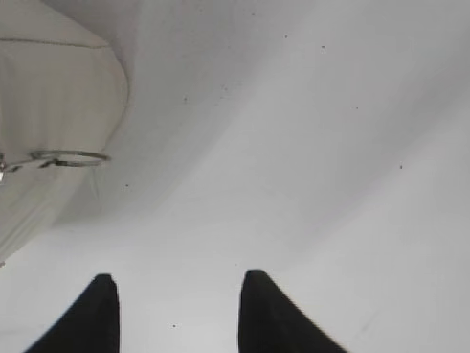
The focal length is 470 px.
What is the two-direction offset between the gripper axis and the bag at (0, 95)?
left: 54 millimetres and up: 46 millimetres
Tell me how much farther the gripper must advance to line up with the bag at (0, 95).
50 millimetres
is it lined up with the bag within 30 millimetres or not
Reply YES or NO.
NO
